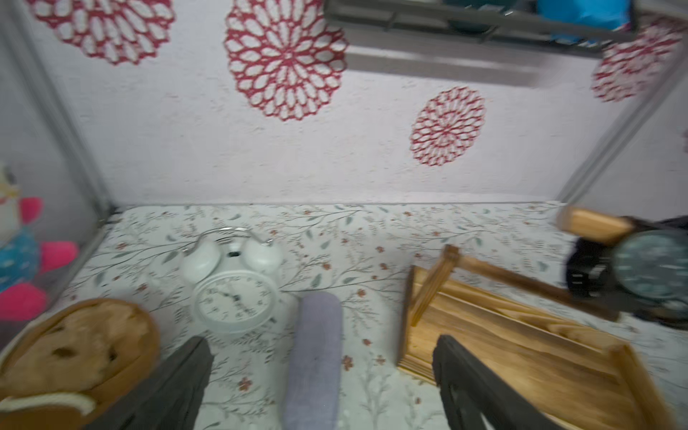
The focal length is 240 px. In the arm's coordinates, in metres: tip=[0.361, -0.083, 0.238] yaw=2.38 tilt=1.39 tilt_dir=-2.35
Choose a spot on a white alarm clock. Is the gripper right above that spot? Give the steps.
White alarm clock: at (230, 267)
Spot straight below the gripper: below the image
Offset right in the image ≈ -0.100 m
Offset up in the image ≈ 0.137 m
Image right, in the arm's axes = (cos(yaw), sin(yaw)) = (cos(2.38), sin(2.38)) = (-0.724, 0.690)
Image up, in the arm's axes = (-sin(yaw), cos(yaw)) = (-0.690, -0.724)
Move = offset right * image right + offset up * image up = -0.100 * (-0.724, 0.690) + 0.137 * (-0.690, -0.724) = (-0.022, -0.168) m
New position = tip + move = (0.361, -0.083) + (-0.022, -0.168) = (0.339, -0.251) m
Distance to move = sqrt((-0.022)^2 + (-0.168)^2) = 0.169 m
Lined up (within 0.02 m)? 0.169 >= 0.02, so no
